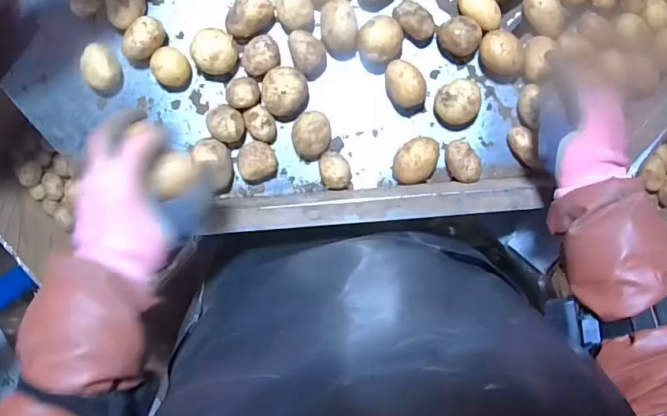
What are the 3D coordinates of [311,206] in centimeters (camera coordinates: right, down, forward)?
(-2.2, -0.2, 49.4)

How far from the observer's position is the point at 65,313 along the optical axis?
31.8 centimetres

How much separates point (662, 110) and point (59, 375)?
2.152ft

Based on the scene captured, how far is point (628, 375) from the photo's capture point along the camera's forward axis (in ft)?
1.06

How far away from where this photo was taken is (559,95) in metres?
0.43

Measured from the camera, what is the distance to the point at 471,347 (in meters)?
0.23

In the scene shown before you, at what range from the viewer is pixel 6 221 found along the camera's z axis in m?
0.69

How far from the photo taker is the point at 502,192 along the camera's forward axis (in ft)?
1.60

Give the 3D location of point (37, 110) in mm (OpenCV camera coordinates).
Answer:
(-380, -126, 529)

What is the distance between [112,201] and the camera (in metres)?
0.34

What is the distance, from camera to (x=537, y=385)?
7.98 inches

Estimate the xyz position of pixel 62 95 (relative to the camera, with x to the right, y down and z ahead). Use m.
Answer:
(-0.339, -0.140, 0.524)

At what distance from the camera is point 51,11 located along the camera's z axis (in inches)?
19.50
